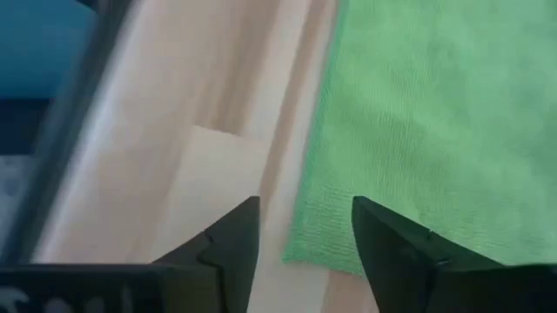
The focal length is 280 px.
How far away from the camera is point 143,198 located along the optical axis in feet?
0.460

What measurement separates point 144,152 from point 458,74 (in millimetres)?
174

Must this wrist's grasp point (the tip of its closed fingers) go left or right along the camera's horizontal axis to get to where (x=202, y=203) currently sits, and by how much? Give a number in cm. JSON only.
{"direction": "left", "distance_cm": 4.9}

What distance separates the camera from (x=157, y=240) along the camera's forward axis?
0.137 m

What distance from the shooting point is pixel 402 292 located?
0.245 ft

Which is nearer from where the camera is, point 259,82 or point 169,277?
point 169,277

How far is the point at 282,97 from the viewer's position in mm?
150

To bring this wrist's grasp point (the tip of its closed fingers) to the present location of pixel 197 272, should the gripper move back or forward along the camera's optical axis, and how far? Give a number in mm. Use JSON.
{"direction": "back", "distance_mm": 58}

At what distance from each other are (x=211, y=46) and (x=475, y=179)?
157 mm

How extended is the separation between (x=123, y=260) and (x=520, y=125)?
0.217m

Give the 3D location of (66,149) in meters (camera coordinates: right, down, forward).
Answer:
(-0.110, -0.004, 0.144)

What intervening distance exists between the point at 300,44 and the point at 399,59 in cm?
5.5

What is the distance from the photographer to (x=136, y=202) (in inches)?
5.51

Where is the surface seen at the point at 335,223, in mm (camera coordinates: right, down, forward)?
(28, 33, 139)

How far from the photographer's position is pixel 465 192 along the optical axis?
0.143 m

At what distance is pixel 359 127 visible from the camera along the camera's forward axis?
0.486 ft

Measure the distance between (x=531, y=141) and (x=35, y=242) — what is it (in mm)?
259

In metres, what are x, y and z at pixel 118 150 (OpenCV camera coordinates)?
(-0.083, -0.003, 0.144)

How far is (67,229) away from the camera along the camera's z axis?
0.137m

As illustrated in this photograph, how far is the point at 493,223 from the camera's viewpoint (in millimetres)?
140

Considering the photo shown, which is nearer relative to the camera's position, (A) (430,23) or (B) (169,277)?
(B) (169,277)

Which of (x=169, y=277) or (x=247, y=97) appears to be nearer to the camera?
(x=169, y=277)

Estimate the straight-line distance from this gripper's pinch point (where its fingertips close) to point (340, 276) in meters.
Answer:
0.050

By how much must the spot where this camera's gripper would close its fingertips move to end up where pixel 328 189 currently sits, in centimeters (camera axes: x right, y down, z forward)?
(1.4, -0.2, 3.3)

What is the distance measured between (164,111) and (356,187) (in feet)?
0.354
